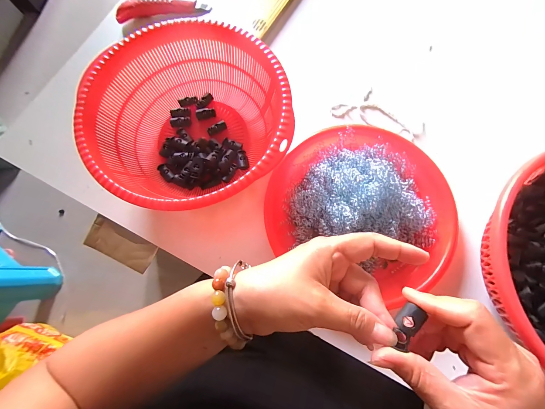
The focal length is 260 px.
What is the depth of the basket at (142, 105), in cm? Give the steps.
Endpoints: (73, 119), (295, 119)
Actual size ≈ 27.9 cm
Apparent size = 295 - 73 = 222 px
Distance from the camera = focal length × actual size / apparent size = 260 × 27.9 / 222 = 32.7 cm
